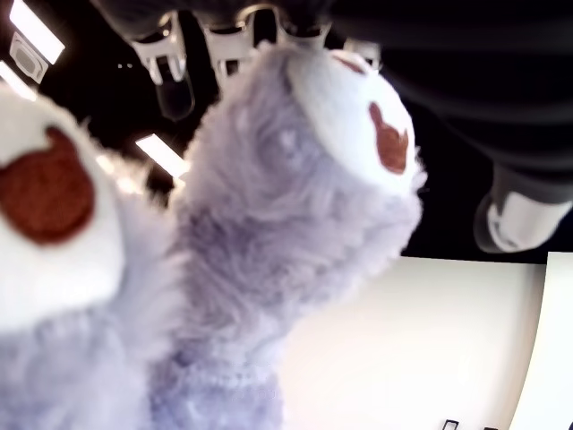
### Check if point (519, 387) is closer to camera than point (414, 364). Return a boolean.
true

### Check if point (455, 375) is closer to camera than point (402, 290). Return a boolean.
true

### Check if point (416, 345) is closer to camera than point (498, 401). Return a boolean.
false

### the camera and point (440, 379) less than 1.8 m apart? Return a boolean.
false

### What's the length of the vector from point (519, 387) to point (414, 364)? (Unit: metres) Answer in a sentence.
In the real scene, point (519, 387) and point (414, 364) are separated by 1.16 m, point to point.

